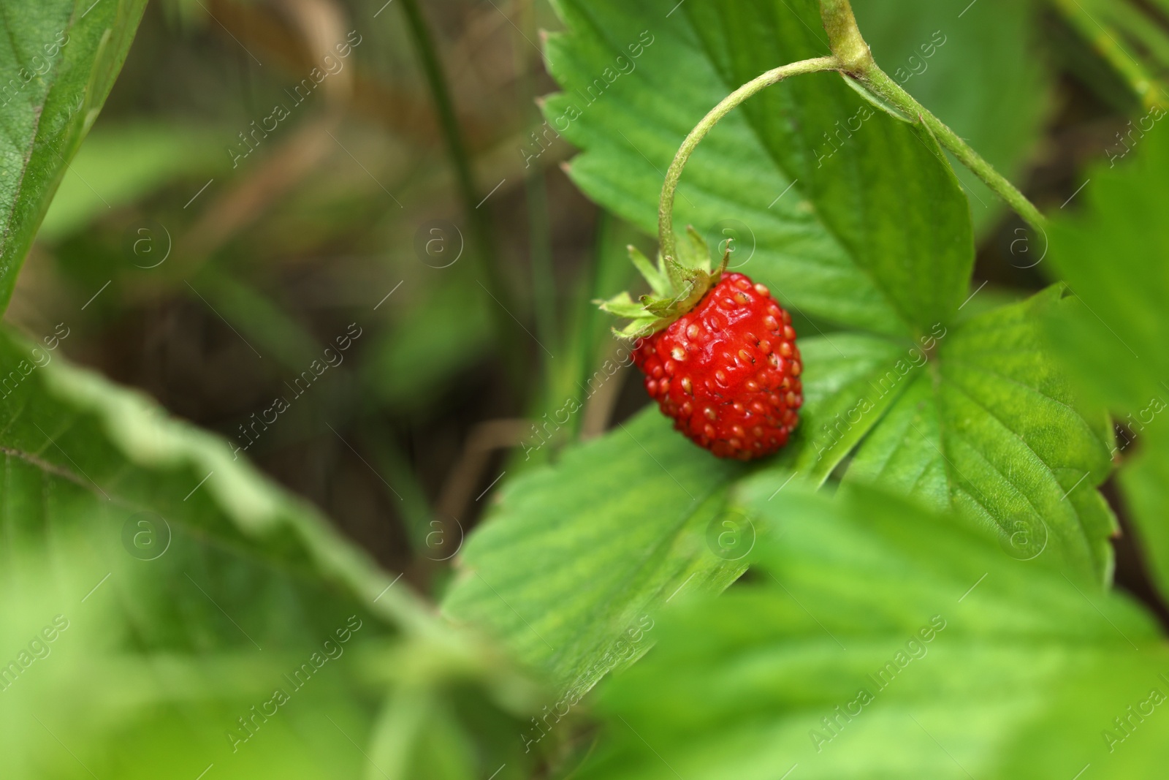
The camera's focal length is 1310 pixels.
(1) Range to the spot at pixel (x=782, y=207)?
Solution: 102mm.
(2) How far from the camera would you say the curved stem at (x=712, y=122) is?
Solution: 87mm.
(3) From the camera, how far is the blurred green leaf at (x=997, y=438)?
Solution: 90mm.
(4) Based on this photo, what's the distance between the green leaf at (x=615, y=538) and the curved stem at (x=712, y=122)?
Solution: 32mm.
(5) I'm checking: the spot at pixel (x=1105, y=263) further than 90mm from the camera? Reply YES or NO.
Solution: NO.
(6) Measure the straight-line distance from the blurred green leaf at (x=997, y=438) to the wild strawberry at (x=717, y=354).
Solution: 20mm.
(7) Is the green strawberry calyx at (x=666, y=288) more distant from the camera than 200mm? Reply YES or NO.
Solution: NO.
(8) How far does the spot at pixel (x=272, y=523) lie from the point of view of this shot?
Solution: 122mm.
